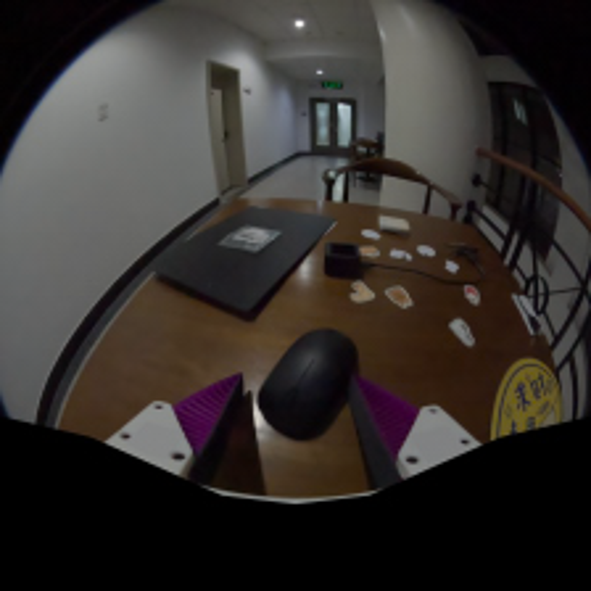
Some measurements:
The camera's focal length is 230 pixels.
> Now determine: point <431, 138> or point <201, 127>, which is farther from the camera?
Point <201, 127>
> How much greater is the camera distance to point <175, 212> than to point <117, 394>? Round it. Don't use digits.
One hundred eighty-eight centimetres
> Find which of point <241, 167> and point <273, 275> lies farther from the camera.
Point <241, 167>
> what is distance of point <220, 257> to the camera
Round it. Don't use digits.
Thirty-six centimetres
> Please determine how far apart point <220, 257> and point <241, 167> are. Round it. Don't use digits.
Three hundred fifty-nine centimetres
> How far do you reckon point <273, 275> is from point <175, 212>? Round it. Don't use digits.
Two hundred twenty-eight centimetres
